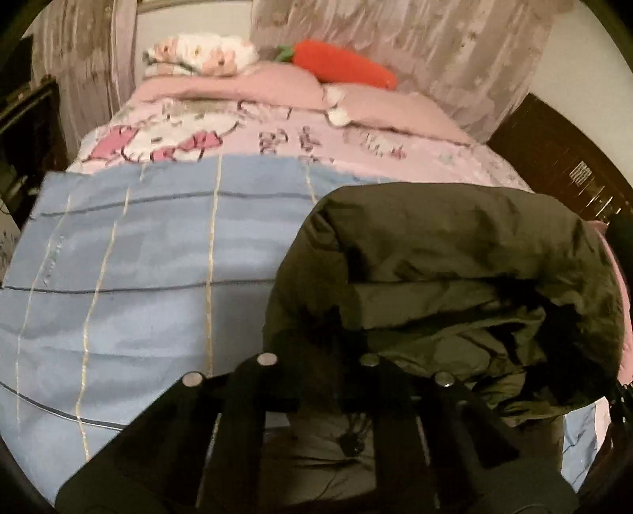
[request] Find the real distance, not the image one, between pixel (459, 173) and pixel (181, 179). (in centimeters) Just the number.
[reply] 77.7
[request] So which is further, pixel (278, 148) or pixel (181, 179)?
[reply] pixel (278, 148)
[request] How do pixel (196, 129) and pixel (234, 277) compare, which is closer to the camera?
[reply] pixel (234, 277)
